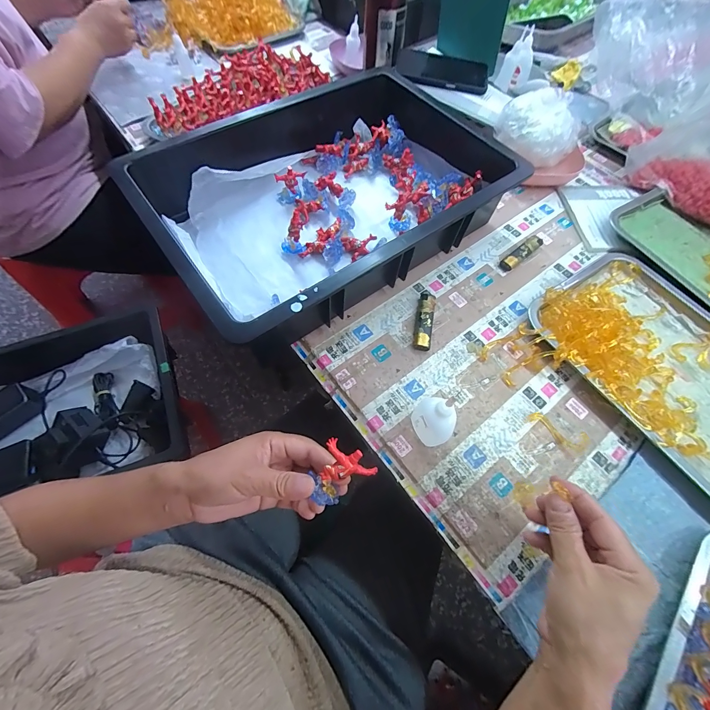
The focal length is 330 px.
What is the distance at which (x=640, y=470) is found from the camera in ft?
1.16

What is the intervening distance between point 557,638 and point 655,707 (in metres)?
0.11

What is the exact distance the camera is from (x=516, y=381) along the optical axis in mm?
399

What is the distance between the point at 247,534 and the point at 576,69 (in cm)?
103.3

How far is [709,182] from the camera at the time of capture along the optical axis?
50.3cm

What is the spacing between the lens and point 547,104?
0.51m

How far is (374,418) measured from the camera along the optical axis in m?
0.37

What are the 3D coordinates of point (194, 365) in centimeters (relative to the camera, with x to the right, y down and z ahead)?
(-56.2, 3.8, 117.2)

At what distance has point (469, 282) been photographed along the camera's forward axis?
464 mm

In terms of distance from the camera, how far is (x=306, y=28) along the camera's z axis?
0.83m

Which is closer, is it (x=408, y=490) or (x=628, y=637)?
(x=628, y=637)

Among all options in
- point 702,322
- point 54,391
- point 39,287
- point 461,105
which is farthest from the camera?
point 39,287

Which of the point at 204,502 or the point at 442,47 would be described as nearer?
the point at 204,502

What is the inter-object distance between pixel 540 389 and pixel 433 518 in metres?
0.20

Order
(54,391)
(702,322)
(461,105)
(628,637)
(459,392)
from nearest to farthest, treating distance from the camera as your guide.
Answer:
(628,637), (459,392), (702,322), (461,105), (54,391)

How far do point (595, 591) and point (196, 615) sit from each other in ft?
1.03

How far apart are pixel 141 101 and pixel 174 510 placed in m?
0.80

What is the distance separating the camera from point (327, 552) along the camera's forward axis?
485 millimetres

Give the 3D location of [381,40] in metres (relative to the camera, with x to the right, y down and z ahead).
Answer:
(0.047, -0.565, 0.600)

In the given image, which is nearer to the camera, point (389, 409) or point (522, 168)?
point (389, 409)

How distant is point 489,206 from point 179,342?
1.11m

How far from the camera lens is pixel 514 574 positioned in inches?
12.22

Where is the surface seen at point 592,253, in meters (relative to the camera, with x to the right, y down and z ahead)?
(0.351, -0.150, 0.493)
